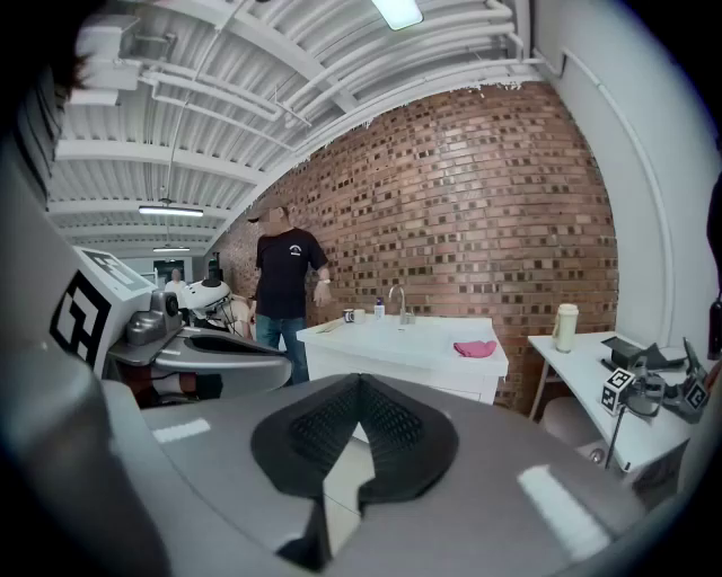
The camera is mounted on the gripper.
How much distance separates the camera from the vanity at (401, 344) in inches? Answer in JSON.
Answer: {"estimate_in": 29.8}
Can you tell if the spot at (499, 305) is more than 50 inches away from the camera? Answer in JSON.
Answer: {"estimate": false}
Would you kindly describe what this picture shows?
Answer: A wide-angle view past a dark gripper shows a person in a black T-shirt near a white sink counter, with a side table on the right holding a pale bottle and some equipment.
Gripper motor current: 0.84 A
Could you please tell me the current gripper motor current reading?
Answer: 0.84 A
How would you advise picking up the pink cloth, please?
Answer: Pinch a raised fold of the cloth gently and lift it straight up.
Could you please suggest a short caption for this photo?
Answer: Workshop with a brick wall
